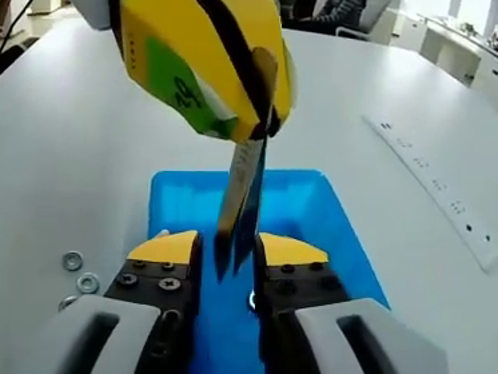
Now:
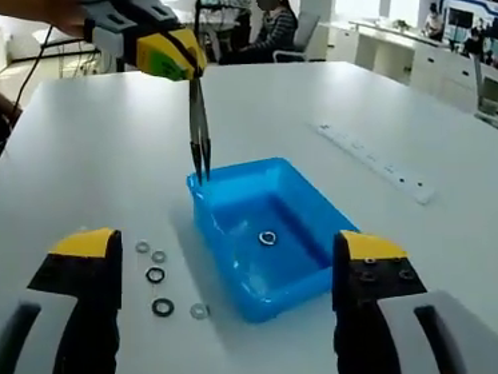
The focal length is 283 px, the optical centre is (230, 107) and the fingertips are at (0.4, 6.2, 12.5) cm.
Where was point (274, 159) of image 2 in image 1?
[308, 172]
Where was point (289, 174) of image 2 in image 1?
[323, 199]
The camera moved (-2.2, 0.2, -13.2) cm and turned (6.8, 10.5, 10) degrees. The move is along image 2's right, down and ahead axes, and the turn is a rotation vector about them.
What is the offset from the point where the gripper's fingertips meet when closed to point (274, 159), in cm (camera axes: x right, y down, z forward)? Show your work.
In image 1: (308, 172)
Lens distortion: small
Corrected for the turn = (308, 172) rotated by (-6.8, -10.5, -10) degrees = (269, 195)
Parallax in y = 195 - 159 = 36 px
Pixels from centre = 195 - 107 = 88 px
Depth = (focal length × move down - pixels from centre × move ahead) / parallax = (283 × 0.2 - 88 × (-13.2)) / 36 = (56.6 - (-1161.6)) / 36 = 1218.2 / 36 = 33.8 cm
Right of the camera ≈ 5.4 cm
Down from the camera ≈ 6.4 cm
From the fingertips = (right, down, depth) - fingertips = (5.4, 6.4, 33.8) - (0.4, 6.2, 12.5) = (5.0, 0.2, 21.3) cm
Would the fingertips close on that exact spot? no
